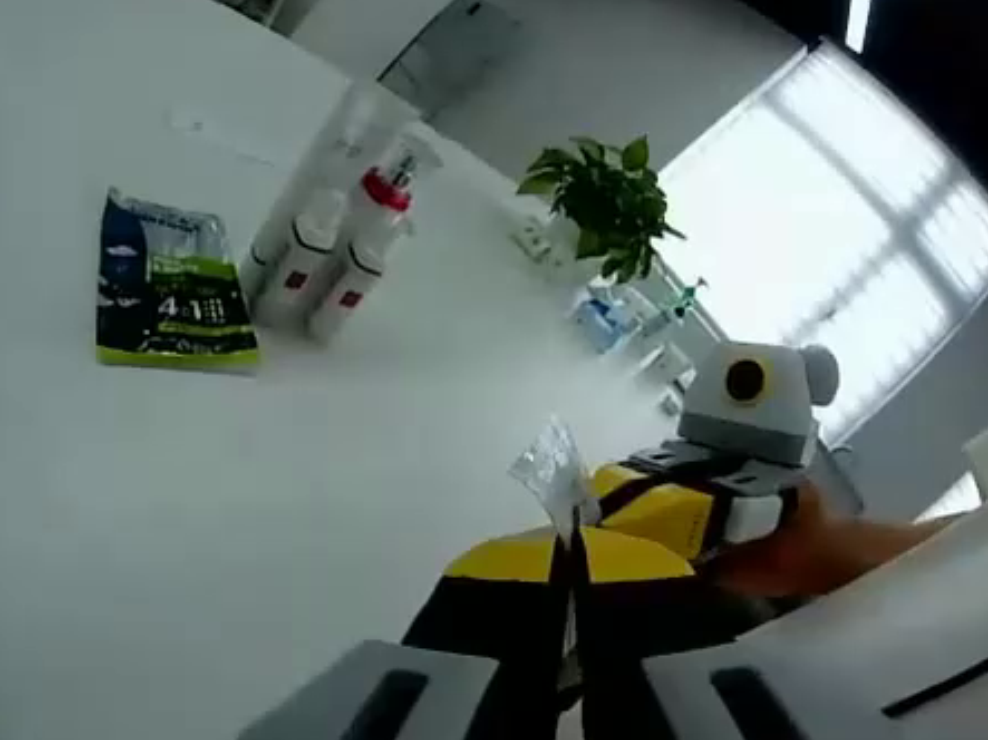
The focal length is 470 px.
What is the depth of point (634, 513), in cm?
15.4
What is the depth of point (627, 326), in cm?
102.5
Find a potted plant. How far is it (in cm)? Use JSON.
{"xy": [603, 188], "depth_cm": 100.3}
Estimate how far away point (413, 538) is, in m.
0.28
